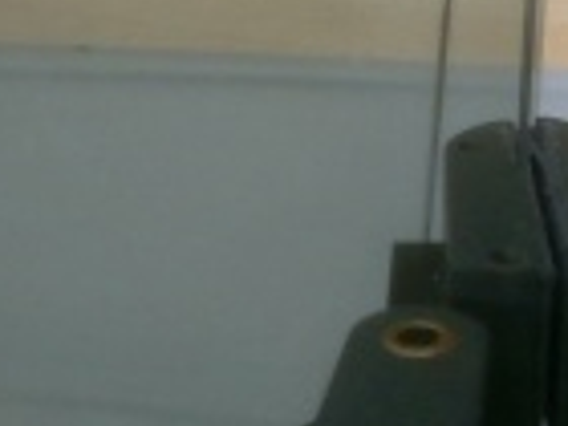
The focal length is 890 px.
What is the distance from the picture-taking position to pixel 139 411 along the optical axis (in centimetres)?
18.2

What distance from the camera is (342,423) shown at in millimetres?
64

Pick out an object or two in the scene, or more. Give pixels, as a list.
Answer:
- lid [54,115]

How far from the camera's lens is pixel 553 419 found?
82 millimetres

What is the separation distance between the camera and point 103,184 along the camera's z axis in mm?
206

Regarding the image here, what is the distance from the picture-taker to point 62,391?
0.19 meters
